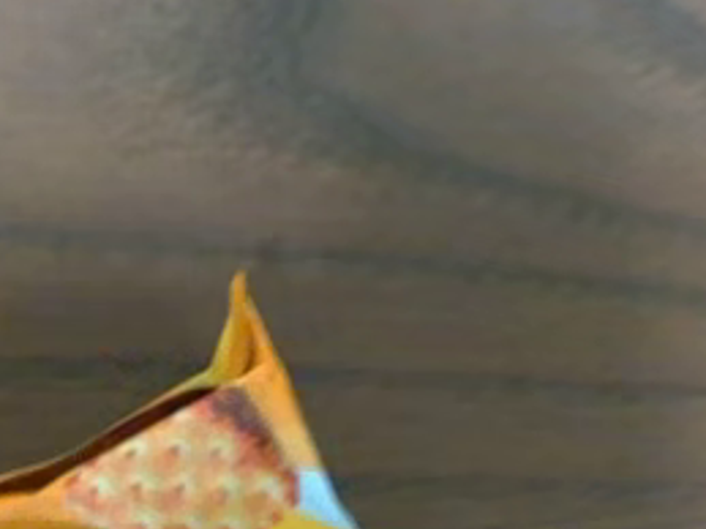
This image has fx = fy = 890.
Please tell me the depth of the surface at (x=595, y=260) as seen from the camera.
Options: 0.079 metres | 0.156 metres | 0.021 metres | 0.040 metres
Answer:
0.156 metres
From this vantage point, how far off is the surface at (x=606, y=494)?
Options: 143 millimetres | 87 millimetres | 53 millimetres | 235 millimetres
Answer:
143 millimetres
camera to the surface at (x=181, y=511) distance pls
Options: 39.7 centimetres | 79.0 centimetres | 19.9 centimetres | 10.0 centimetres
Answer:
10.0 centimetres
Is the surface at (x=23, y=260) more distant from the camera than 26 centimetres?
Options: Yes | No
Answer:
No
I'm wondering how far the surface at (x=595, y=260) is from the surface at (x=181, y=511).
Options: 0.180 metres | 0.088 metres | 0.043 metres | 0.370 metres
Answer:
0.088 metres
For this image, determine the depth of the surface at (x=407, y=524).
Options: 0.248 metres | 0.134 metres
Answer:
0.134 metres
